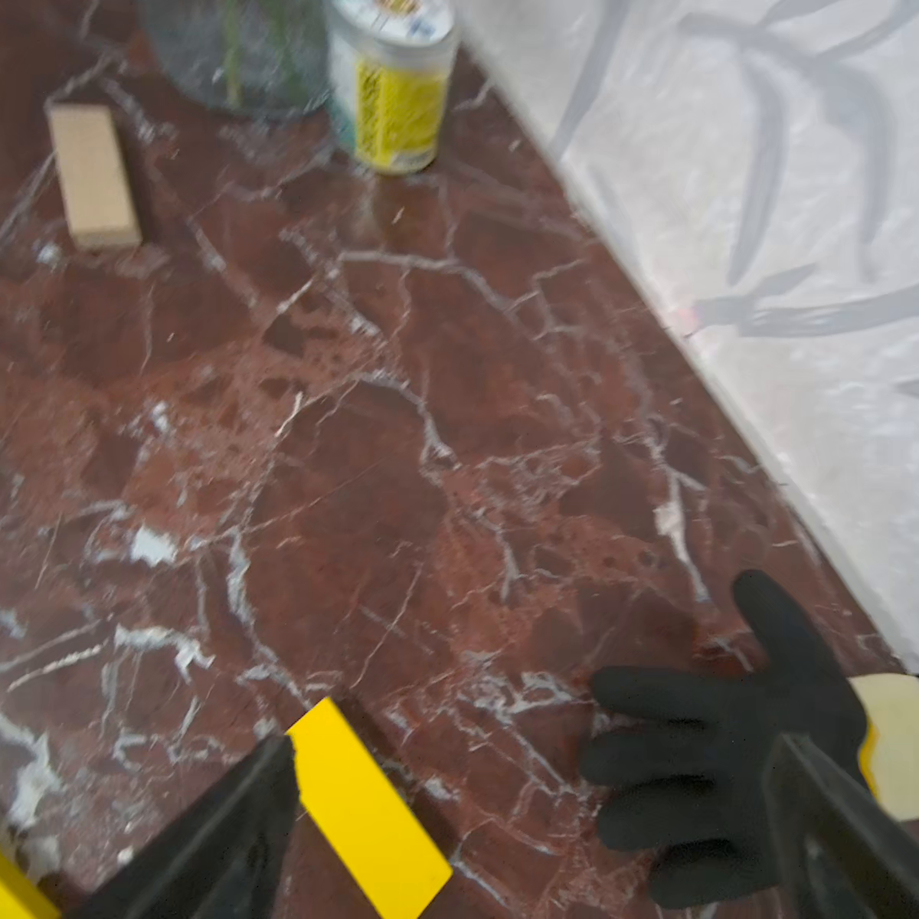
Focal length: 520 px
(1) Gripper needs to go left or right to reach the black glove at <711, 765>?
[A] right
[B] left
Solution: A
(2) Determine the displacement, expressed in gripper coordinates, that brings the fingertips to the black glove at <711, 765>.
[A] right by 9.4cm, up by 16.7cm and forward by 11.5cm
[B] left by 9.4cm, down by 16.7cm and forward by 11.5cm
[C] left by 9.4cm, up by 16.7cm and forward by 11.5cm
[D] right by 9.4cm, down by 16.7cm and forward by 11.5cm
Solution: D
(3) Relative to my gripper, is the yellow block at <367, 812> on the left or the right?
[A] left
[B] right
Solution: A
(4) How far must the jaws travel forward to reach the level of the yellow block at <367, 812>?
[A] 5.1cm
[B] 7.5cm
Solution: B
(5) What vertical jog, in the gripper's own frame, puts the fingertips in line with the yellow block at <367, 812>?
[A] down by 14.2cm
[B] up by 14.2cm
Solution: A
